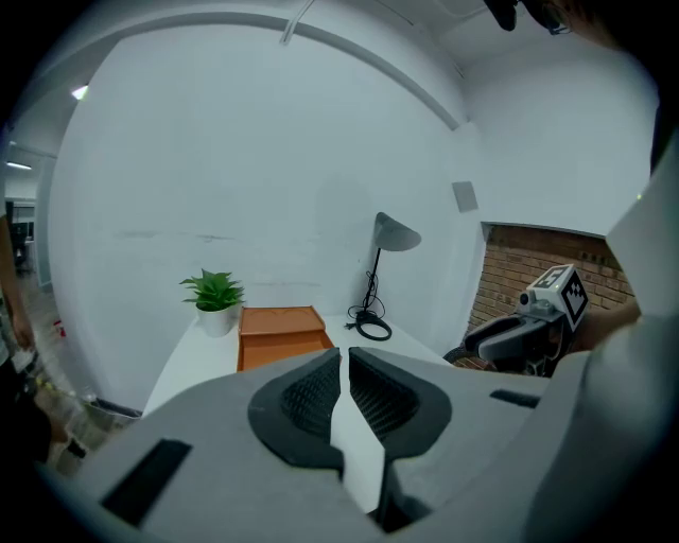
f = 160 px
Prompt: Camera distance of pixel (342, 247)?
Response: About 26.1 inches from the camera.

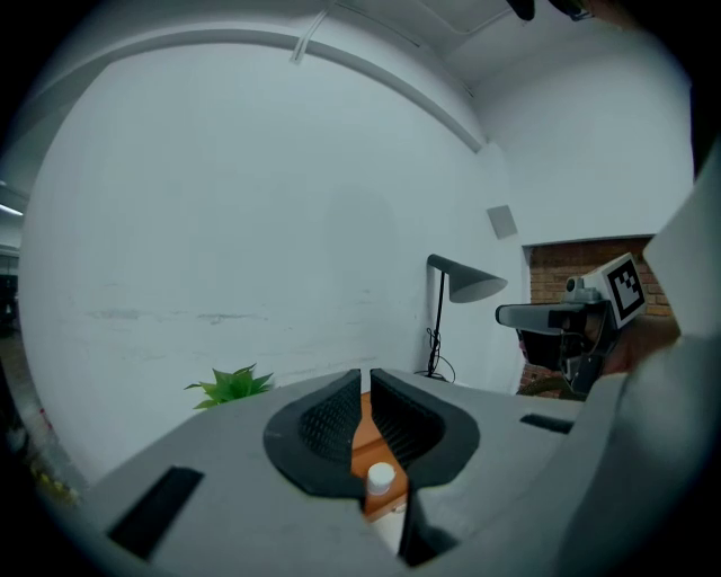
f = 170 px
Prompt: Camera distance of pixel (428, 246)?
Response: About 24.5 inches from the camera.

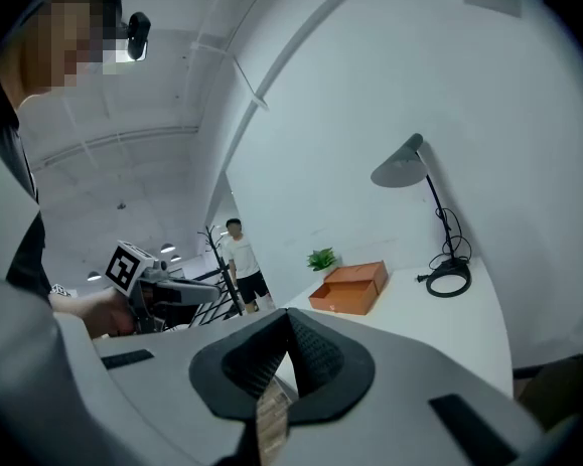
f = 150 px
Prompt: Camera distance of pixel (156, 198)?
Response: About 136.5 inches from the camera.

